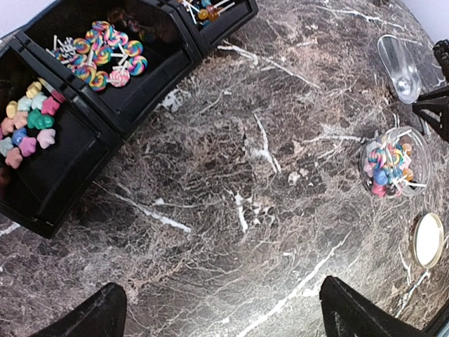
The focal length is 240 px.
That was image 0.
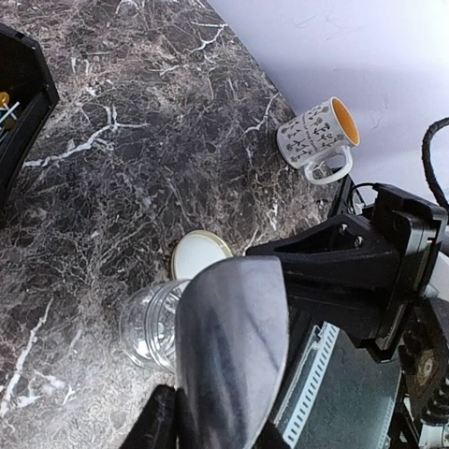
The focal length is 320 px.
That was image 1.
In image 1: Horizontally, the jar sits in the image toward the left.
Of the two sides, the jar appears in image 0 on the right.
